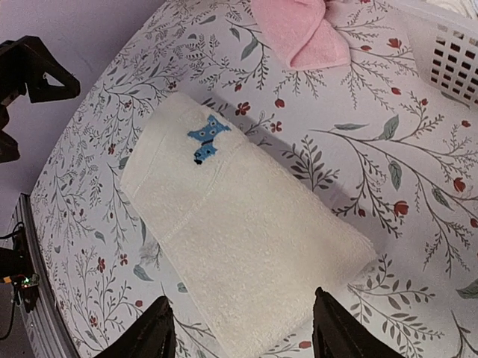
1. If the two vertical halves of the frame changed places, would the part of the basket at [442, 35] be found to the left of the centre line?
yes
2. Should a rope on the basket at [442, 35] be pulled leftwards to centre it in the frame?
yes
